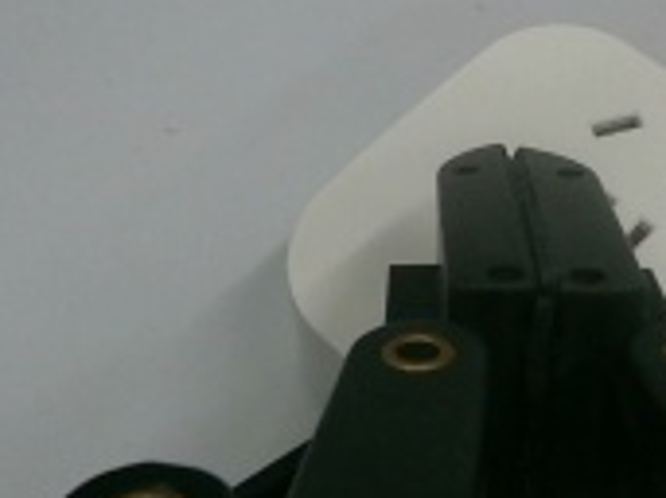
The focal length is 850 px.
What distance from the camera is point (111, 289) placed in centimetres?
15.1

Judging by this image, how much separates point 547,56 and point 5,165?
10.2 cm

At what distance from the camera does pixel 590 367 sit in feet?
0.26

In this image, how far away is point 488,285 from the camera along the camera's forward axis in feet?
0.26

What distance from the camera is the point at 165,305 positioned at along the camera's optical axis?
0.488 feet

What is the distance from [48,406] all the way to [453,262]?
0.09 metres

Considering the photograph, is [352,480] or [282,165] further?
[282,165]

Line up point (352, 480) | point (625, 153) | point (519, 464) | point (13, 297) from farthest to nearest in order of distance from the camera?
point (13, 297), point (625, 153), point (519, 464), point (352, 480)

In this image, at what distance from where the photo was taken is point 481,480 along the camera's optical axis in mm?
64

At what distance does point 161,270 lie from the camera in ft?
0.50

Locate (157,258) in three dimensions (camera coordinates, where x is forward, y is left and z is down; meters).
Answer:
(0.153, 0.030, 0.002)

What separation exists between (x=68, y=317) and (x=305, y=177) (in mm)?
47

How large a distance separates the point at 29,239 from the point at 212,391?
45 mm

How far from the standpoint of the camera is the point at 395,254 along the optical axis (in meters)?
0.11

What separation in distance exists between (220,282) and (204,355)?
14mm

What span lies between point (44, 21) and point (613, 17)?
4.63 inches

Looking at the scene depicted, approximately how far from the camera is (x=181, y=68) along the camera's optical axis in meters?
0.17

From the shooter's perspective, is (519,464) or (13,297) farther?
(13,297)

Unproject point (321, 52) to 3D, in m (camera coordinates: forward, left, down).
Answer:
(0.173, 0.002, -0.040)

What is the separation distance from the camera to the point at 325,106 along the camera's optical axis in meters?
0.17

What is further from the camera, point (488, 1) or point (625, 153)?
point (488, 1)

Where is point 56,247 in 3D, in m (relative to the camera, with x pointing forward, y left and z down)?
(0.157, 0.048, 0.000)

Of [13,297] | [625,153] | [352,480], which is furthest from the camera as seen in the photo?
[13,297]
